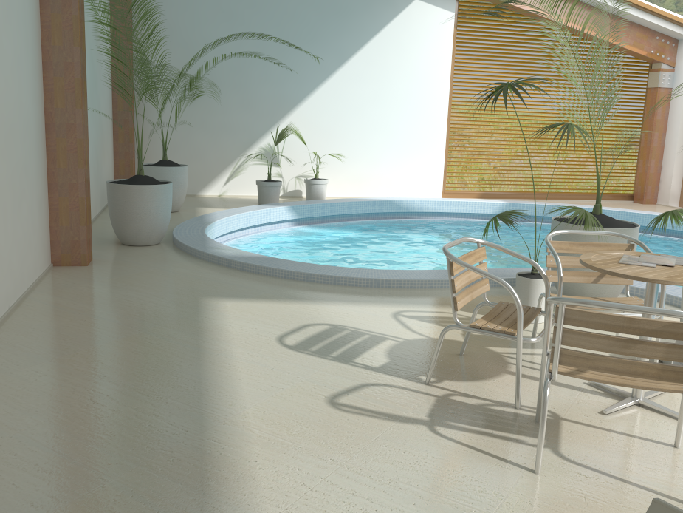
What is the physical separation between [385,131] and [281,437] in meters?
9.27

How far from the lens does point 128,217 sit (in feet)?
21.5

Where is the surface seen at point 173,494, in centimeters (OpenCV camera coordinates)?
(-61, 86, 238)

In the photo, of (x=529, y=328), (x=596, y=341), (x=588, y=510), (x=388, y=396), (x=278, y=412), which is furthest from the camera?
(x=529, y=328)

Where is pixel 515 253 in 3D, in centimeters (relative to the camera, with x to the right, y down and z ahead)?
(99, -1, 371)

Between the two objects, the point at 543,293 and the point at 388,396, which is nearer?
the point at 388,396

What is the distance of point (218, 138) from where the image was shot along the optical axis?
1094cm

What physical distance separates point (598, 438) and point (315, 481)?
4.36ft

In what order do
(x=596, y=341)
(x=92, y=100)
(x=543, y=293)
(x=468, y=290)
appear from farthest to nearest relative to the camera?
(x=92, y=100) > (x=543, y=293) > (x=468, y=290) > (x=596, y=341)

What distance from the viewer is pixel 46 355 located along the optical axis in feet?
12.0

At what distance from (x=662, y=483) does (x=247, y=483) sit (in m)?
1.63

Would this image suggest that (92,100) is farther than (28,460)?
Yes

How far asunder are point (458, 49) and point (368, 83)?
77.5 inches

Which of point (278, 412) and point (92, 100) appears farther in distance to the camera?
point (92, 100)

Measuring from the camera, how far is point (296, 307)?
188 inches

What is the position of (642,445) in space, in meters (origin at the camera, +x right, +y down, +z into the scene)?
(1.33, 0.83, 2.91)

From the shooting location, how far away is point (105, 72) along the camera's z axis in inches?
371

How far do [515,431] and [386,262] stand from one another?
188 inches

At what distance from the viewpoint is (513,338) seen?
3.20 meters

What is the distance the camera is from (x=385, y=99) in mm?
11438

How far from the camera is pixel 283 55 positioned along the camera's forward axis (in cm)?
1090

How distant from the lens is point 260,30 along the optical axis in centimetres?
1073

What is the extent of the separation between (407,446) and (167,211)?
4655 mm
